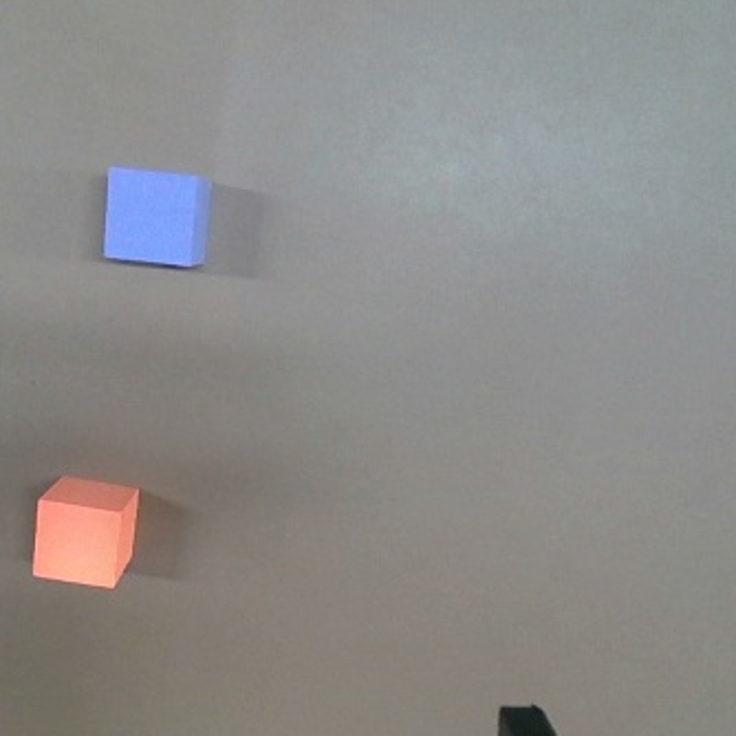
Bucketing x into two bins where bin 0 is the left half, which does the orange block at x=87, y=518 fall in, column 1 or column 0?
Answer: column 0
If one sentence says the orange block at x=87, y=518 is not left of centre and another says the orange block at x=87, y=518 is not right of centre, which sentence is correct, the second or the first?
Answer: the second
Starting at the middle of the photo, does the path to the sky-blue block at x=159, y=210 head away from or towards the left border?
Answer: towards
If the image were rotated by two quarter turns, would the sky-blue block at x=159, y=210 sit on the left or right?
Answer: right
